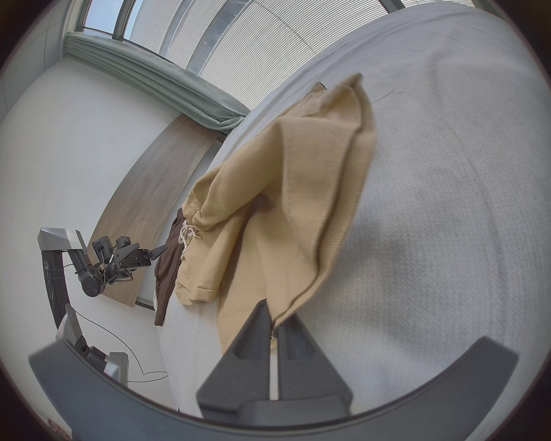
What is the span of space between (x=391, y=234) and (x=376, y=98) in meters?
0.140

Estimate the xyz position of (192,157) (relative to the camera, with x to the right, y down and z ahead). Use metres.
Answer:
(-0.633, -0.480, 1.026)

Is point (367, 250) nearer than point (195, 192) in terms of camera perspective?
Yes

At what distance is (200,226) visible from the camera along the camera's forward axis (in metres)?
0.228

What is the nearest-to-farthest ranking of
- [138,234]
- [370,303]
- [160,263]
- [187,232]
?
[370,303] → [187,232] → [160,263] → [138,234]

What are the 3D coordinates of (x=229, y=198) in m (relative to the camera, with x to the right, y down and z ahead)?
(-0.043, -0.021, 0.139)

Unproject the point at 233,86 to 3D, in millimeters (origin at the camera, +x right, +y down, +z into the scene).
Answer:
(-327, -1039, 926)

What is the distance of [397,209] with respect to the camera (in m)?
0.069

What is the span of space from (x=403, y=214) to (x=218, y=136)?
4.864ft

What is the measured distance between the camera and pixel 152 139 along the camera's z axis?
2.862ft

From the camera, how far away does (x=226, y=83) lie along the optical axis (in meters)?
0.902

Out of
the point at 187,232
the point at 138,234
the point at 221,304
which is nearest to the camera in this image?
the point at 221,304

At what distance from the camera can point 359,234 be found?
82 millimetres

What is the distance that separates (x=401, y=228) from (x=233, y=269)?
15.2 centimetres

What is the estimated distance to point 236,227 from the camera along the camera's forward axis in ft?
0.546

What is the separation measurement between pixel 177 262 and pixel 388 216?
0.487 m

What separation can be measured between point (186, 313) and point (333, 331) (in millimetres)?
275

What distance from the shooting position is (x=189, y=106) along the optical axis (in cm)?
92.7

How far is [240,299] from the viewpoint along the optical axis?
12.8cm

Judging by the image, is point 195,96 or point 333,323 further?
point 195,96

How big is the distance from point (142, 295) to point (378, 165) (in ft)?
3.708

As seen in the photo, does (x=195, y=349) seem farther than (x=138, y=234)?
No

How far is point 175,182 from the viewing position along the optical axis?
3.011 ft
